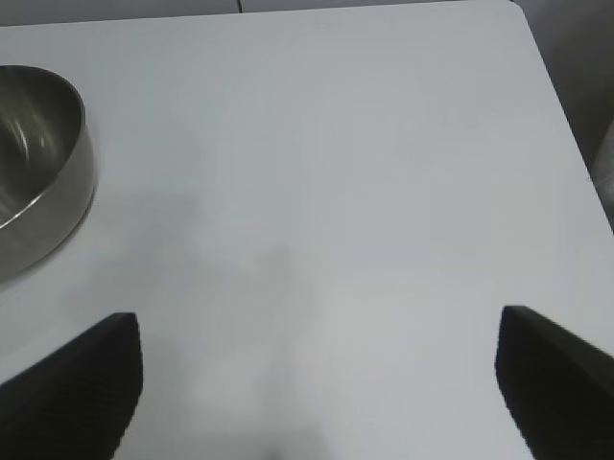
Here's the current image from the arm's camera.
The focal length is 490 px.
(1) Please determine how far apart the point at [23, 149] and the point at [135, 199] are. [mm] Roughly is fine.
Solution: ~119 millimetres
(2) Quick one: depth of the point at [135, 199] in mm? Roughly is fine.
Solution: ~432 millimetres
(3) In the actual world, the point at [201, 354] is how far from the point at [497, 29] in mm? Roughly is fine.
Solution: ~491 millimetres
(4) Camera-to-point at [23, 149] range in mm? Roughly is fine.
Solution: ~451 millimetres
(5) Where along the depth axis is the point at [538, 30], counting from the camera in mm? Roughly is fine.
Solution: ~669 millimetres
